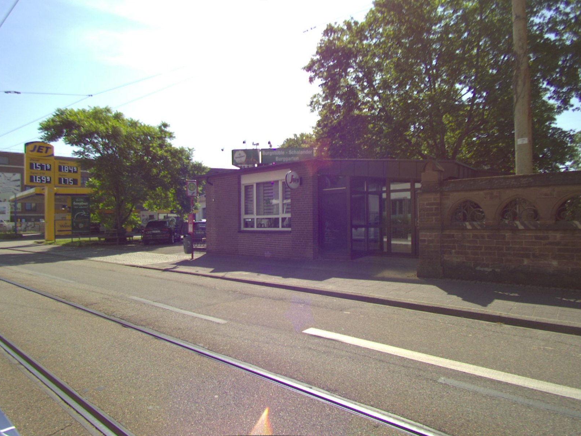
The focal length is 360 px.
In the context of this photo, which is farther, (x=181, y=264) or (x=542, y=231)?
(x=181, y=264)

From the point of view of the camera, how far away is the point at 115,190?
23.7 meters

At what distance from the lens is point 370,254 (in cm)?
1274

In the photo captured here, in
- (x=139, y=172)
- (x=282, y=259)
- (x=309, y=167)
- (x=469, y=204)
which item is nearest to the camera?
(x=469, y=204)

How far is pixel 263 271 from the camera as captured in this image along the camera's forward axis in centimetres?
1082

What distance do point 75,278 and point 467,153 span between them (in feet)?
101

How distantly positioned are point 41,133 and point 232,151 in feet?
53.4

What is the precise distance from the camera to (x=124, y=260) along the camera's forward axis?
15398 millimetres

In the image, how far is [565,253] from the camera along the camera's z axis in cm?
743

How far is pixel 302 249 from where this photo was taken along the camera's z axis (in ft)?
41.7

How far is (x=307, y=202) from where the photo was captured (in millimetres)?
12562

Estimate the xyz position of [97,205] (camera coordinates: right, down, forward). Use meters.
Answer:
(-14.97, -0.93, 27.06)

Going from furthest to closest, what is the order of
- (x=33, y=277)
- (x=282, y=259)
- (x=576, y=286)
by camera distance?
(x=282, y=259) → (x=33, y=277) → (x=576, y=286)

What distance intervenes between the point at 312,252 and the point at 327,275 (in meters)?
2.58

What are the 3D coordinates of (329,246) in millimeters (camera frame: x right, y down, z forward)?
(1303, 931, 12400)

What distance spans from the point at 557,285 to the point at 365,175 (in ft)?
18.3

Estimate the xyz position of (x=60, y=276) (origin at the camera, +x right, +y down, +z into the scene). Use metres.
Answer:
(-6.90, 1.70, 10.42)

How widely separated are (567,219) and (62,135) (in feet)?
79.3

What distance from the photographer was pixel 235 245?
14.8 meters

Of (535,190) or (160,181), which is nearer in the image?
(535,190)

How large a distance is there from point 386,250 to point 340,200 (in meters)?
3.05

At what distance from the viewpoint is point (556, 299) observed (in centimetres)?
681
